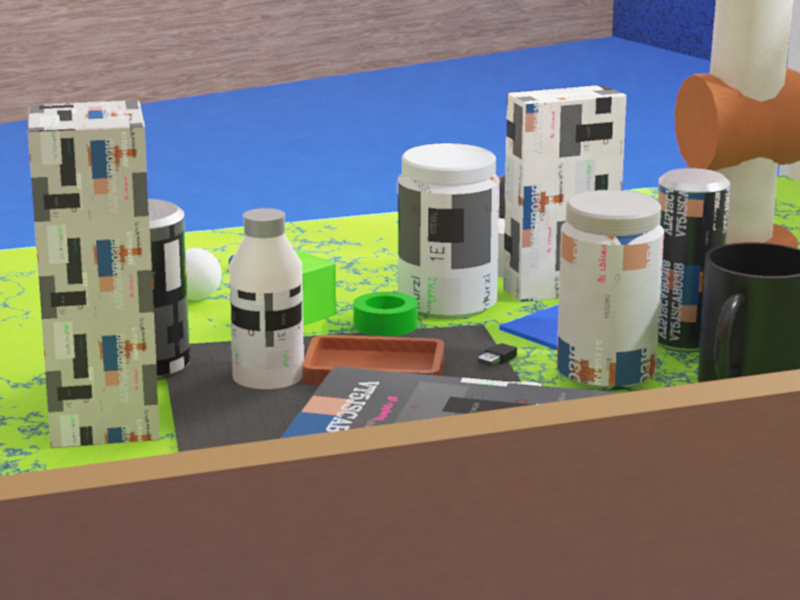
camera-to-jar at (448, 230) distance (m) ... 1.39
shallower of the ball at (201, 274) and the point at (305, 421) ... point at (305, 421)
the plug at (498, 354) depth from viewpoint (m) ... 1.32
